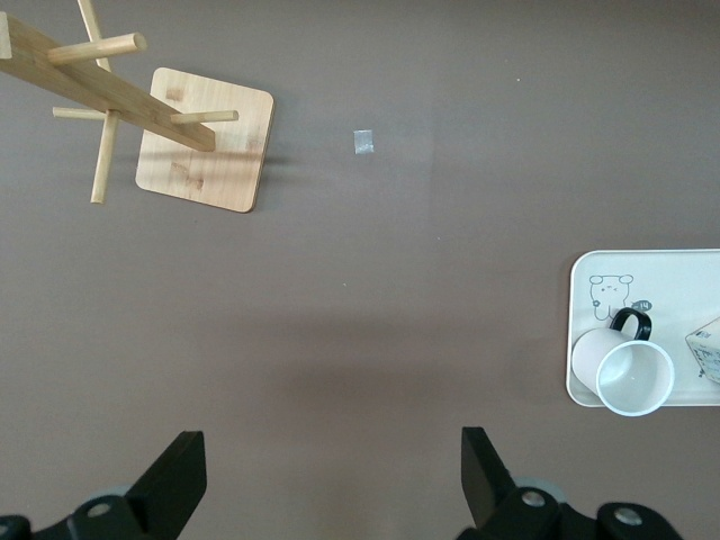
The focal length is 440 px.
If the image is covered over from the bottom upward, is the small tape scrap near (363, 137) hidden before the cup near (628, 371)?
no
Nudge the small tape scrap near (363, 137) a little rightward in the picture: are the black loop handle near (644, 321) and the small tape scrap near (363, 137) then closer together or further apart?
closer together
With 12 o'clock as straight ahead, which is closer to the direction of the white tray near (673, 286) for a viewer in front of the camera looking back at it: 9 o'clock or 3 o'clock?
9 o'clock
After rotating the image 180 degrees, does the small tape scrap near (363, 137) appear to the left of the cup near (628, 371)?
no
